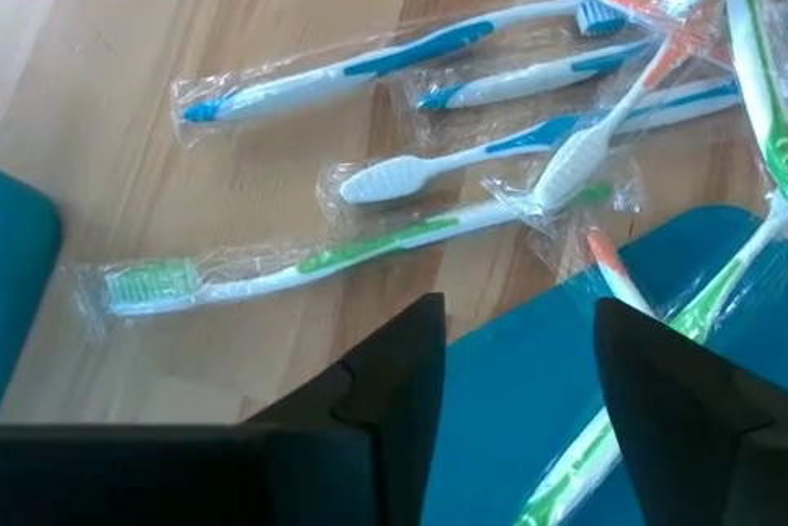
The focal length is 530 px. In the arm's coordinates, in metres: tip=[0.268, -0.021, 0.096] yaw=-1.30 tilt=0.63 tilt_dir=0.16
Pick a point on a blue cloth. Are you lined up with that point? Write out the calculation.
Blue cloth: pixel (522, 389)
Spot straight below the gripper: (483, 353)
Error right in the picture ≈ 0.014 m
Error up in the picture ≈ -0.013 m
Picture right, in the arm's axes = (cos(yaw), sin(yaw)) = (cos(-1.30), sin(-1.30)) = (0.267, -0.964)
Picture up, in the arm's axes = (-sin(yaw), cos(yaw)) = (0.964, 0.267)
Move = error right · picture right + error up · picture up = 0.014 · (0.267, -0.964) + (-0.013) · (0.964, 0.267) = (-0.009, -0.017) m
Goal = tip + move = (0.268, -0.021) + (-0.009, -0.017) = (0.259, -0.038) m
Distance to move = √((-0.009)² + (-0.017)²) = 0.019 m
Lined up (within 0.02 m)? 0.019 < 0.02, so yes
